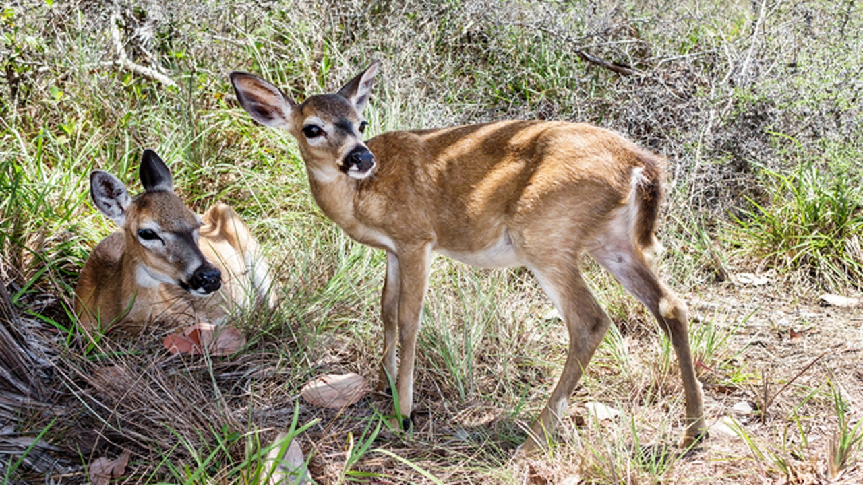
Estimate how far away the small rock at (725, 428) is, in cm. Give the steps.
Endpoints: (710, 425), (741, 425)
Actual size ~ 13.9 cm
Size in pixels = 741 - 710 = 31 px
Focal length ~ 820 px
Depth = focal length * actual size / size in pixels = 820 * 13.9 / 31 = 367.7 cm
